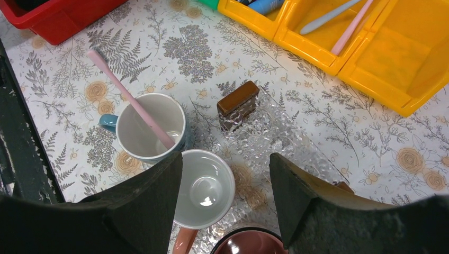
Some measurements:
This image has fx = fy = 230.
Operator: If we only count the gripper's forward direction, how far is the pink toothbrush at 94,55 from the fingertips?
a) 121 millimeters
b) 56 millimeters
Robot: a
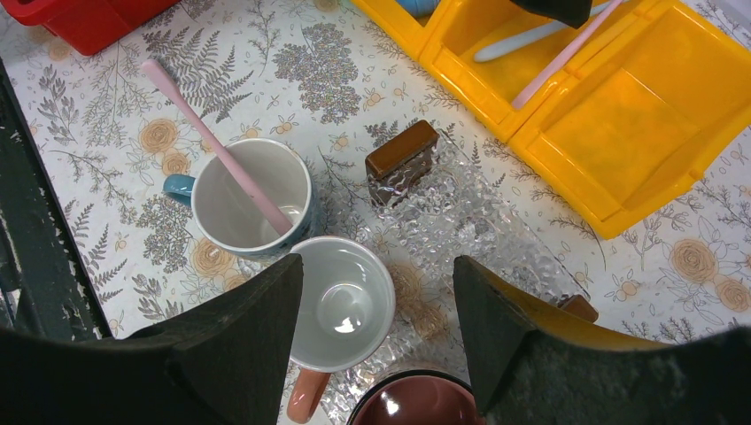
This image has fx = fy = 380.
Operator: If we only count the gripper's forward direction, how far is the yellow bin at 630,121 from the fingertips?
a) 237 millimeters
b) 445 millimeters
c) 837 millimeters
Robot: a
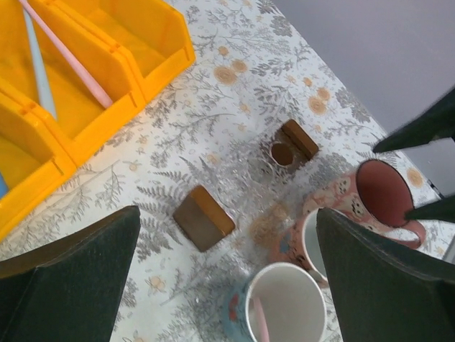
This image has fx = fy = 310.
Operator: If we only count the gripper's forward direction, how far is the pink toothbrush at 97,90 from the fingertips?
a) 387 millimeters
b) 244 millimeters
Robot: b
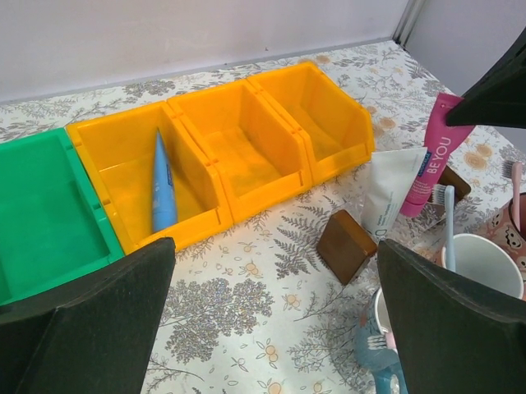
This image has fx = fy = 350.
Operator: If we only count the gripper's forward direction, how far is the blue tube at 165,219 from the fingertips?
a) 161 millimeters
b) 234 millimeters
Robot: a
